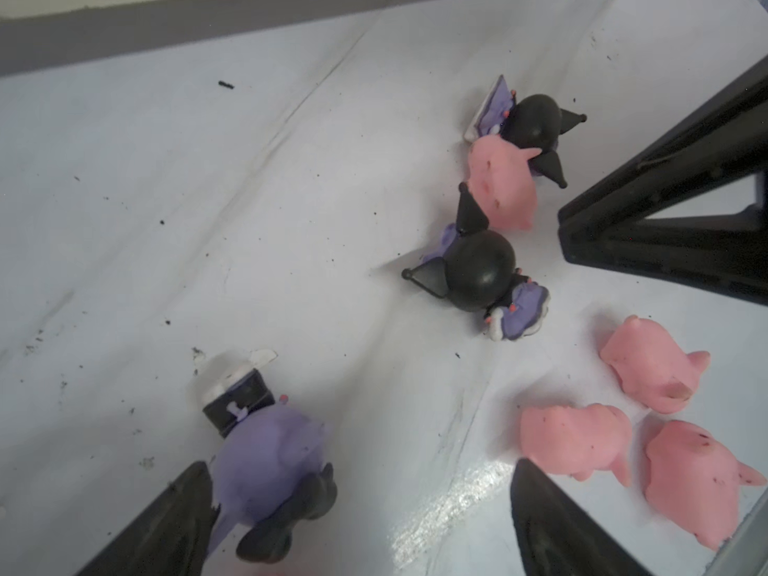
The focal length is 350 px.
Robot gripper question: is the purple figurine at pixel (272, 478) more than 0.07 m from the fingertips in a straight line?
nope
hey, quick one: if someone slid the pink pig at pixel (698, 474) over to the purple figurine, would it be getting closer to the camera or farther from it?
closer
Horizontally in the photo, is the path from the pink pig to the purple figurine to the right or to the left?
left
